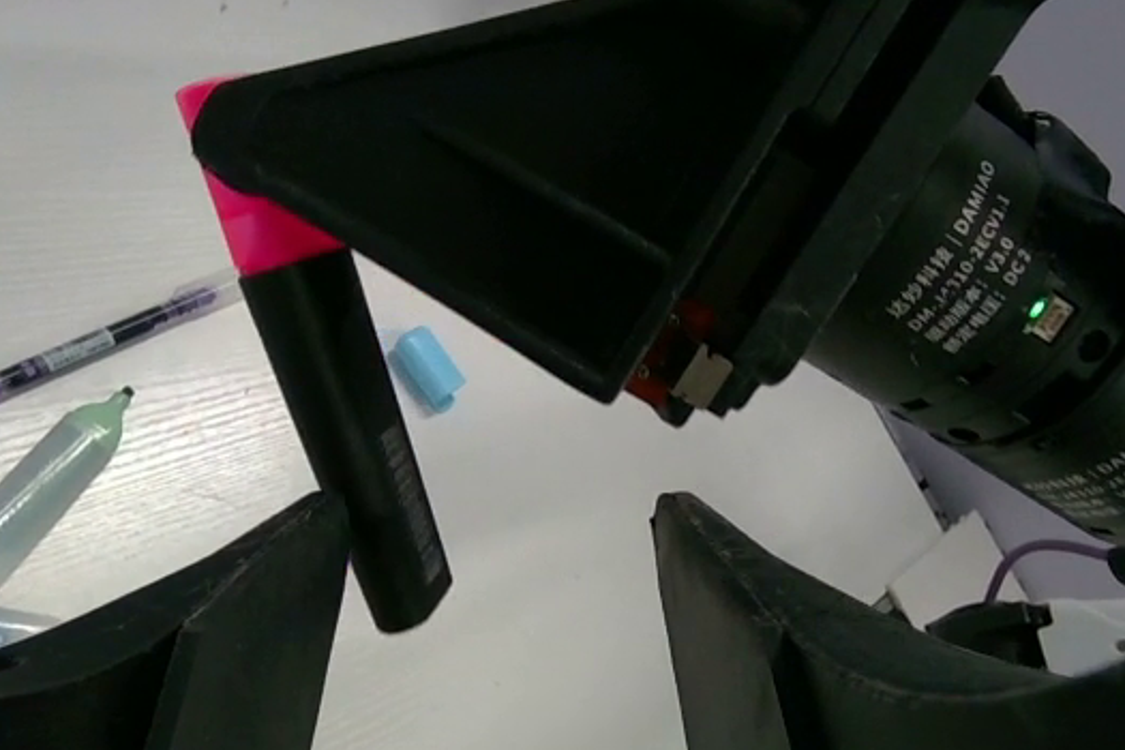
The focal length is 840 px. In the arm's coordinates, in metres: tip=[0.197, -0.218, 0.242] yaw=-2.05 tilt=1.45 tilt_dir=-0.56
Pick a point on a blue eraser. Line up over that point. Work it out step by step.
Blue eraser: at (423, 361)
Going straight down, the gripper lands at: (431, 550)
Offset right in the picture: about 0.086 m
Offset up in the picture: about 0.190 m
Picture right, in the arm's axes = (cos(yaw), sin(yaw)) = (cos(-2.05), sin(-2.05)) = (-0.461, -0.887)
Picture up, in the arm's axes = (-sin(yaw), cos(yaw)) = (0.887, -0.461)
Move = offset right * picture right + offset up * picture up = 0.086 * (-0.461, -0.887) + 0.190 * (0.887, -0.461) = (0.129, -0.164) m
Goal = tip + move = (0.197, -0.218) + (0.129, -0.164) = (0.326, -0.382) m
Distance to move = sqrt(0.129^2 + (-0.164)^2) = 0.209 m
Lined up before moving (within 0.02 m)? 0.209 >= 0.02, so no
